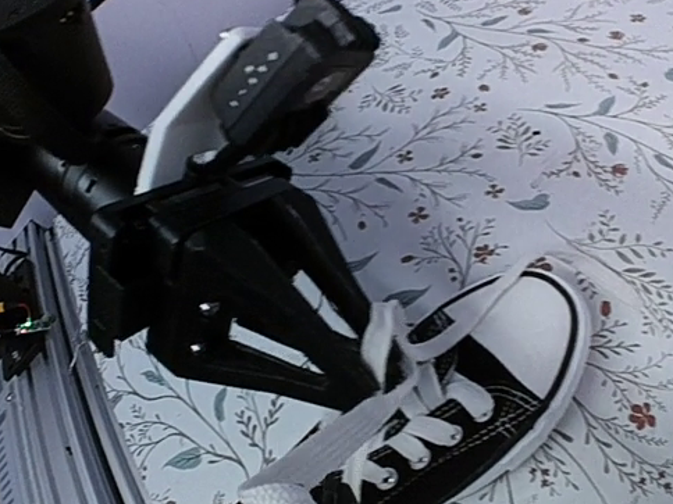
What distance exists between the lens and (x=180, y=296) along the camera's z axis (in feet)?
0.516

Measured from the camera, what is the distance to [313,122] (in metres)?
0.157

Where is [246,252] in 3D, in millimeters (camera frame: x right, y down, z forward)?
(-30, 0, 156)

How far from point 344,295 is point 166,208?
0.231ft

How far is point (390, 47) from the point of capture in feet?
1.546

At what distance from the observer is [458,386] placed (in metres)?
0.191

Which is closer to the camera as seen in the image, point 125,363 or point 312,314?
point 312,314

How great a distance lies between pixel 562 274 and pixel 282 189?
16.7 centimetres

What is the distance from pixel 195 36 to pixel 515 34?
501mm

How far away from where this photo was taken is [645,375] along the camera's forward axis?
19.7 cm

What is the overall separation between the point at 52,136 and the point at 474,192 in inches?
10.05

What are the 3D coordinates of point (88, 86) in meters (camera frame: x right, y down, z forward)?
(-0.099, -0.067, 0.165)

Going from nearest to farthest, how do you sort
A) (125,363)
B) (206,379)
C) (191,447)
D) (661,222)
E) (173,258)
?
(173,258)
(206,379)
(661,222)
(191,447)
(125,363)

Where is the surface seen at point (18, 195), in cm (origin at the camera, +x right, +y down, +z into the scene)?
(-16.4, -3.0, 20.7)

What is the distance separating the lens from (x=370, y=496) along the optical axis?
0.580 feet

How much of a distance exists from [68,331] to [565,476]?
0.445 m

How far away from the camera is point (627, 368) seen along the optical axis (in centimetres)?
20.4

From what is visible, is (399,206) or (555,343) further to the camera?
(399,206)

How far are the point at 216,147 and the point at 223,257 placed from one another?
0.047m

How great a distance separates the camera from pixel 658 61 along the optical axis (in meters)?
0.306

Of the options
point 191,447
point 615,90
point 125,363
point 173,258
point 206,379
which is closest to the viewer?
point 173,258

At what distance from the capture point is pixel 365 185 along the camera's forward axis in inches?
14.23

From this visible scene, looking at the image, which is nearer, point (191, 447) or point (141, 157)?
point (141, 157)
